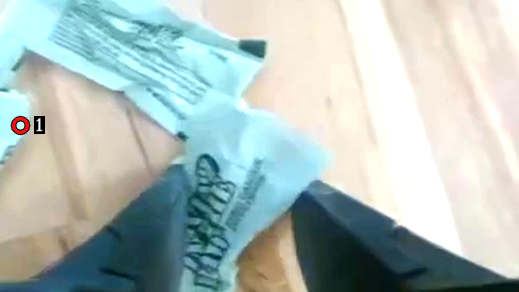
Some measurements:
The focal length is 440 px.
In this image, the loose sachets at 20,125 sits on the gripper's left.
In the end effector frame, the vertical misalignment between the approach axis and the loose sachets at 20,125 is 1.8 centimetres up.
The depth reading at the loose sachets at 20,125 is 10.0 centimetres.
